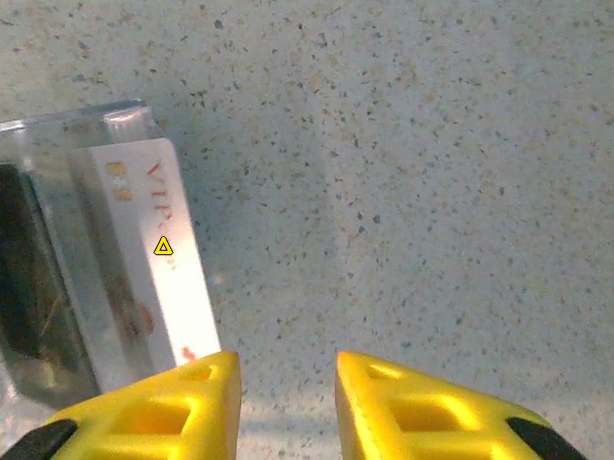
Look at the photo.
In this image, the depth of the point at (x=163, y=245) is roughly five inches.
